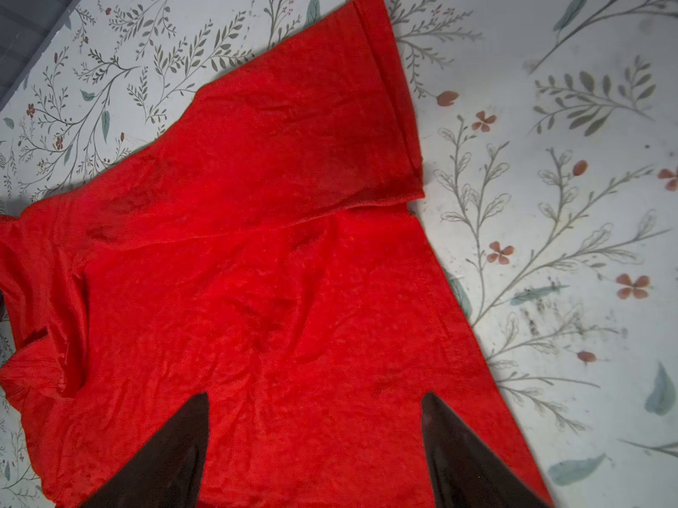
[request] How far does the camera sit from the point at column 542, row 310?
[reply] That's 18.0 cm.
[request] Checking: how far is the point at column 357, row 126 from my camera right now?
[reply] Close to 19.7 cm.
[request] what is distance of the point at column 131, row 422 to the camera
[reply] 30.5 cm or so.
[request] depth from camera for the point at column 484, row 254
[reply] Its depth is about 18.7 cm.
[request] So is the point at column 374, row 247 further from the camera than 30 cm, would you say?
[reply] No.
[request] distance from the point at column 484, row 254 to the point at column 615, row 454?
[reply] Best guess: 12.1 cm.
